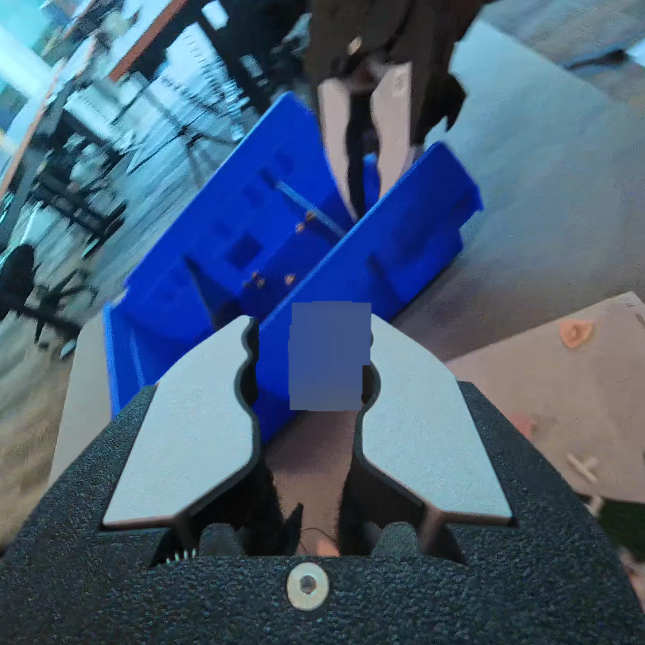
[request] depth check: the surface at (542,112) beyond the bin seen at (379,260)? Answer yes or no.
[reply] Yes.
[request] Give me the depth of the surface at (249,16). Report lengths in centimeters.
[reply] Roughly 156.3 cm.
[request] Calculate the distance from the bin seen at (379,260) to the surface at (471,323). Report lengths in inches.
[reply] Roughly 3.3 in.
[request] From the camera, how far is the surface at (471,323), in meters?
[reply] Roughly 0.257 m.
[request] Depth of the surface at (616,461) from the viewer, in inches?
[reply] Roughly 7.2 in.
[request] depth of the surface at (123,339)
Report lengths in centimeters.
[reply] Roughly 33.8 cm.
